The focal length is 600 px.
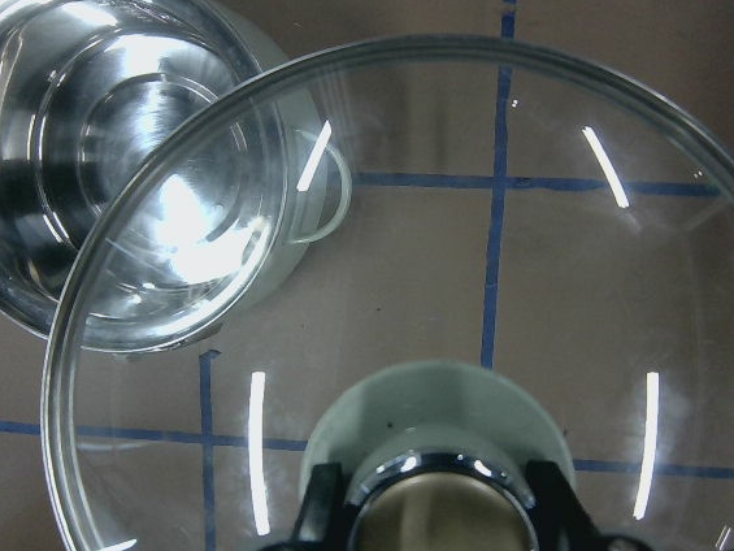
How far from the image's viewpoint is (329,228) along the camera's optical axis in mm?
389

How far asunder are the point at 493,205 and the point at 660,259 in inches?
5.56

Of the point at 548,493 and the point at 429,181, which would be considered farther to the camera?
the point at 429,181

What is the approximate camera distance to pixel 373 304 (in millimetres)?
512

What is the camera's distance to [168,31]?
432 millimetres

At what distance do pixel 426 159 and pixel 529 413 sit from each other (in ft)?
1.156

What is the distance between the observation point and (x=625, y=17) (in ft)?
1.477

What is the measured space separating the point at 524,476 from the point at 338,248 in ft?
1.222

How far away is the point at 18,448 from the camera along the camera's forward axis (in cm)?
57.4

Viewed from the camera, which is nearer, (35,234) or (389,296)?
(35,234)

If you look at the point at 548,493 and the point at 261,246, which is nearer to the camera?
the point at 548,493

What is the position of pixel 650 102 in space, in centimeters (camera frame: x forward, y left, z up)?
(19.0, -9.0, 5.5)

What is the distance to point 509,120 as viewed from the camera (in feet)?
1.551

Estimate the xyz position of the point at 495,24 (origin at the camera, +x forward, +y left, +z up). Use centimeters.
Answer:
(46.2, -9.9, 19.3)

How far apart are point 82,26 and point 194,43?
72mm

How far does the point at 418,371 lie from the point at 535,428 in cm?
3.4

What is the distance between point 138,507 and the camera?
0.562 meters

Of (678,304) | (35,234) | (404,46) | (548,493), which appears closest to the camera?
(548,493)

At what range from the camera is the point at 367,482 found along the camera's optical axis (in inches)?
5.36

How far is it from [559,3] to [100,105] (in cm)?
35.6

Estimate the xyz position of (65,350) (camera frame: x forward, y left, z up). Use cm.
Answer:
(20.3, 10.0, -2.5)

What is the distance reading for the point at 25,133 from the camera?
44.4 cm

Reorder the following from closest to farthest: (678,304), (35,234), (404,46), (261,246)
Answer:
(404,46) → (261,246) → (35,234) → (678,304)
